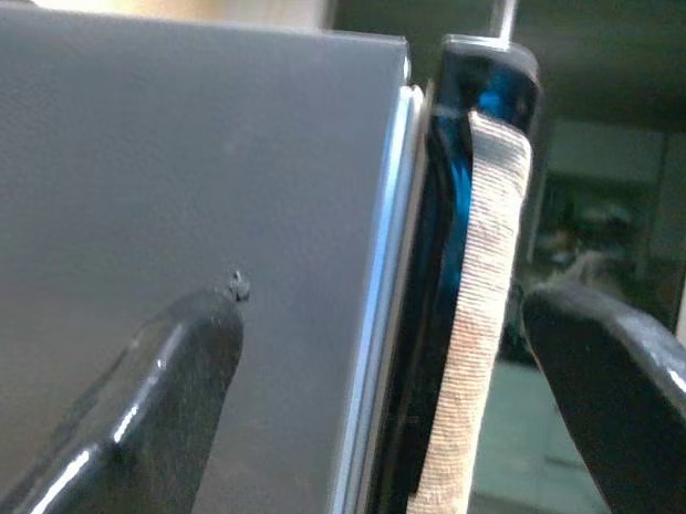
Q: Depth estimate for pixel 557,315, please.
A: 79 millimetres.
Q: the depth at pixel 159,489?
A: 67 millimetres.
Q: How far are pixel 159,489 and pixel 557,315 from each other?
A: 70 millimetres.
